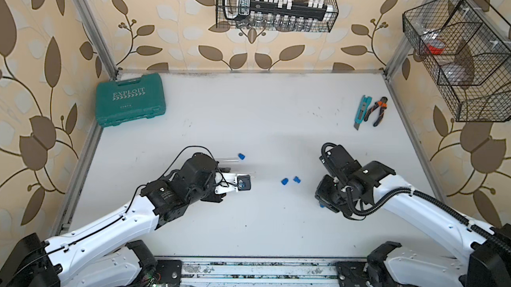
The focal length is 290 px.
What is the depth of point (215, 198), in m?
0.718
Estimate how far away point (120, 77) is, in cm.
122.2
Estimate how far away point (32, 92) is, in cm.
78.7
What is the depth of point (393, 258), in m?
0.628
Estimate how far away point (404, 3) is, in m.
1.016
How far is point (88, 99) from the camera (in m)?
1.071
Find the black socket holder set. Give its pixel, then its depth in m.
(238, 3), 0.863 m
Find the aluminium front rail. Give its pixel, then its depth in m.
(207, 276), 0.766 m
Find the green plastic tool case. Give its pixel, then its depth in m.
(121, 100), 1.074 m
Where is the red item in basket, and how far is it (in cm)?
(435, 47), 82.0 cm
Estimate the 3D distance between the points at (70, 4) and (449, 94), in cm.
113.4
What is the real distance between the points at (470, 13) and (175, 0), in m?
0.886
